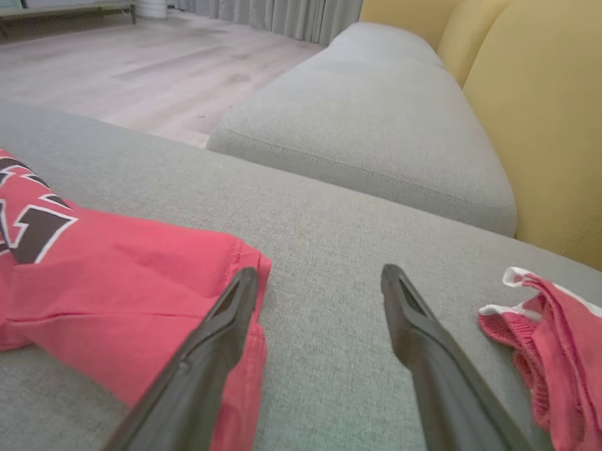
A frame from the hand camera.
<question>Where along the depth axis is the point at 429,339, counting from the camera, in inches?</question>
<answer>Somewhere near 2.9 in.</answer>
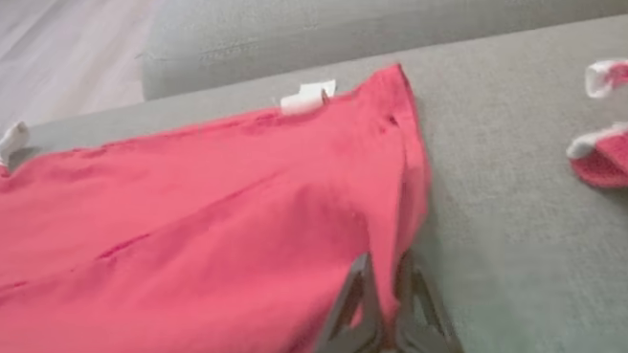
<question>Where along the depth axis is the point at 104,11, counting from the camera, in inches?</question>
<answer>Somewhere near 69.6 in.</answer>
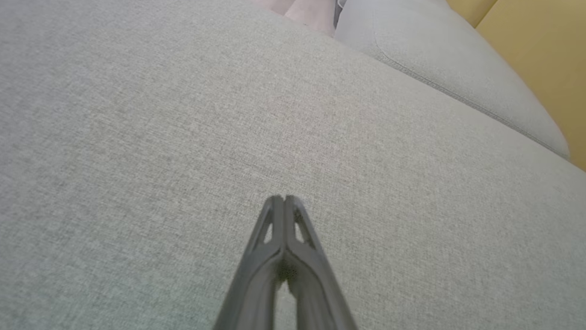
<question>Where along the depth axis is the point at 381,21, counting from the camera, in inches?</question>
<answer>Somewhere near 29.0 in.</answer>
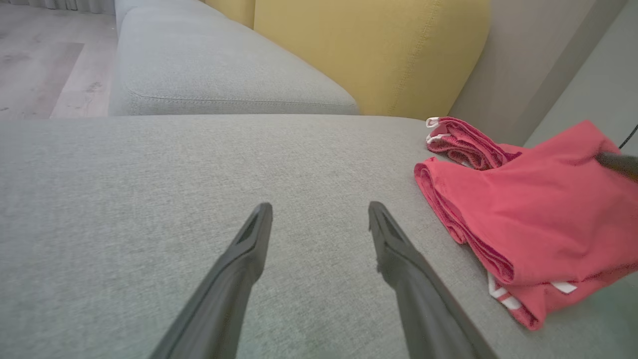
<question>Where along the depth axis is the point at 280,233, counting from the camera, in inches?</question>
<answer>Somewhere near 6.6 in.</answer>
